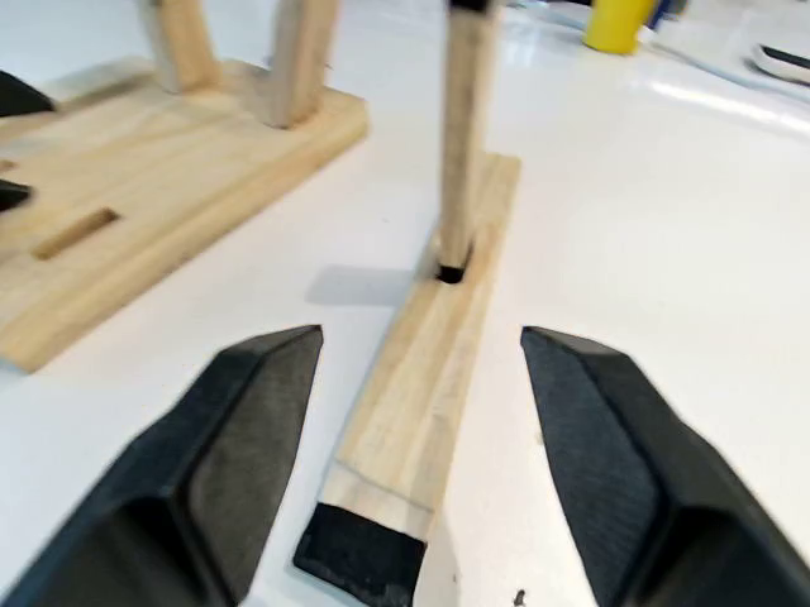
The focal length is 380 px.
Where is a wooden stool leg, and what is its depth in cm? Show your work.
Position in the image: (172, 22)
Edge pixels: (153, 49), (206, 33)
Apparent size = √((206 - 153)² + (49 - 33)²) = 55 px
Actual size ≈ 3.6 cm
Distance = focal length · actual size / apparent size = 380 · 3.6 / 55 = 24.9 cm
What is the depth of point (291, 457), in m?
0.085
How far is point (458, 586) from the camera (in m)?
0.109
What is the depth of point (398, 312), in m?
0.175
